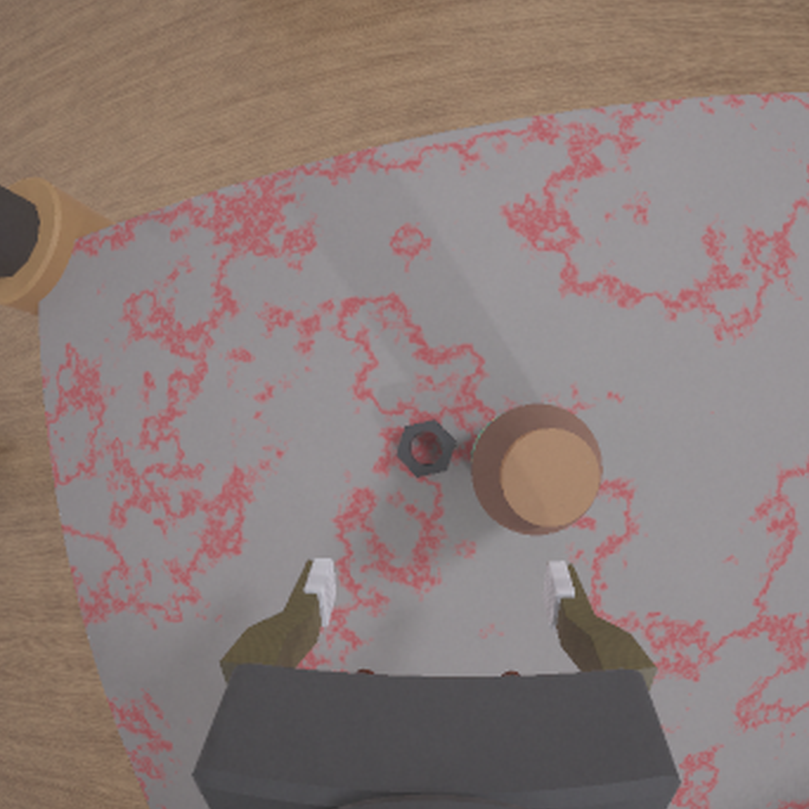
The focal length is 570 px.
Query: What horizontal-and-vertical displacement aligns the gripper with the nut at x=408, y=448? Report lengths in cm.
Result: Approximately 1.6 cm to the left and 0.3 cm up.
Query: Range to the nut at x=408, y=448? Report lengths in cm.
Result: Looks like 27.0 cm.
Query: would 7.3 cm of forward travel leave the gripper short of pixel x=173, y=256
Result: yes
Query: Is the bottle at x=535, y=469 less than 2 cm away from the gripper tips or not?
Result: no
Query: Say how far the tool tip is from pixel x=306, y=292. Report lengths in cm.
Result: Looks like 17.7 cm.
